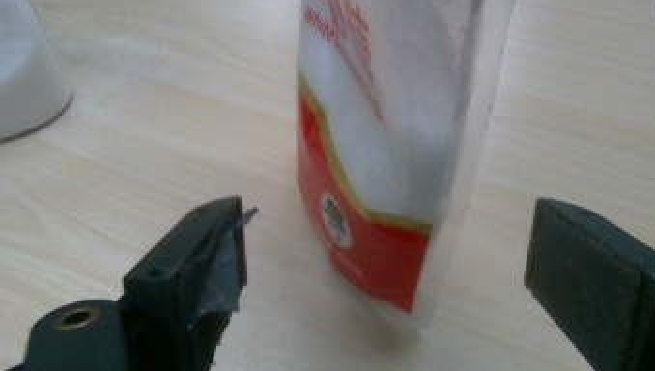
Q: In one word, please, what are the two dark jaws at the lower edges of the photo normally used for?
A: Gripping
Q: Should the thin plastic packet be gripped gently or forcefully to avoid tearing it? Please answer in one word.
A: Gently
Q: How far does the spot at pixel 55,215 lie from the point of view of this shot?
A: About 8.1 inches.
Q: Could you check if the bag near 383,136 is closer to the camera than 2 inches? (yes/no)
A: no
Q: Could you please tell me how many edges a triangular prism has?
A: Nine edges
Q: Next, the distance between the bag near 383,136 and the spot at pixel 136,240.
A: approx 5.4 inches
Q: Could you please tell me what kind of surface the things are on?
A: A light wood-grain surface
